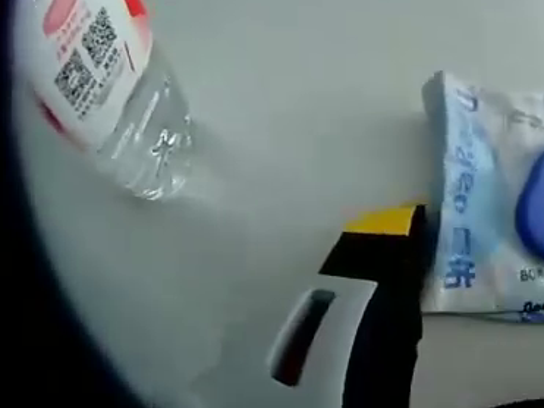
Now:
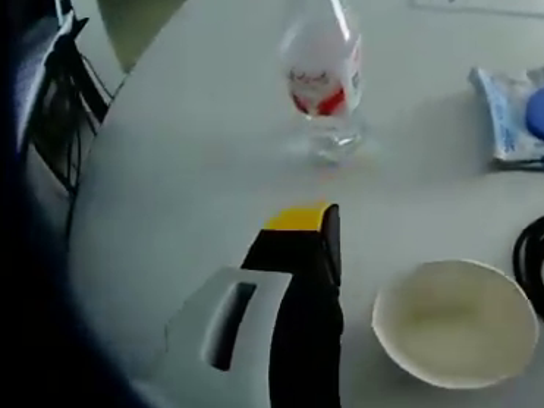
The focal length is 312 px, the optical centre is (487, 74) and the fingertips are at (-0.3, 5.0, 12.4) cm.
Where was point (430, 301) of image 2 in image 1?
out of view
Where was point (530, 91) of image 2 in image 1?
out of view
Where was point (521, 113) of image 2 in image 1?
[513, 192]
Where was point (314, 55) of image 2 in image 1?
out of view
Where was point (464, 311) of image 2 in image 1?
out of view
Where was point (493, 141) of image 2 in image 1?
[432, 262]
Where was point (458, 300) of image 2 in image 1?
out of view
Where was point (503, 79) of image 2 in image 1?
[498, 106]
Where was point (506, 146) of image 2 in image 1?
[456, 275]
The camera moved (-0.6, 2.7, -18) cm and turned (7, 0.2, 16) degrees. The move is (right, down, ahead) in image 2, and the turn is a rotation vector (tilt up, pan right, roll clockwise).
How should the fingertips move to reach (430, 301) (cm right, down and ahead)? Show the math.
Match in image 1: out of view, so can't triangulate
Estimated depth ≈ 13.2 cm
Right of the camera ≈ -3.1 cm
Down from the camera ≈ 12.1 cm
Offset = (right, down, depth) - fingertips = (-3.1, 12.1, 13.2) - (-0.3, 5.0, 12.4) = (-2.8, 7.1, 0.8) cm
Is that point where the fingertips would close? no
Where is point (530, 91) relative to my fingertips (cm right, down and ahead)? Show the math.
Match in image 1: out of view, so can't triangulate
Estimated depth ≈ 34.1 cm
Right of the camera = (x - centre x) × depth / focal length = (530 - 487) × 34.1 / 312 = 4.7 cm
Down from the camera = (y - centre y) × depth / focal length = (91 - 74) × 34.1 / 312 = 1.9 cm
Offset = (right, down, depth) - fingertips = (4.7, 1.9, 34.1) - (-0.3, 5.0, 12.4) = (5.0, -3.1, 21.7) cm
Is that point where the fingertips would close? no
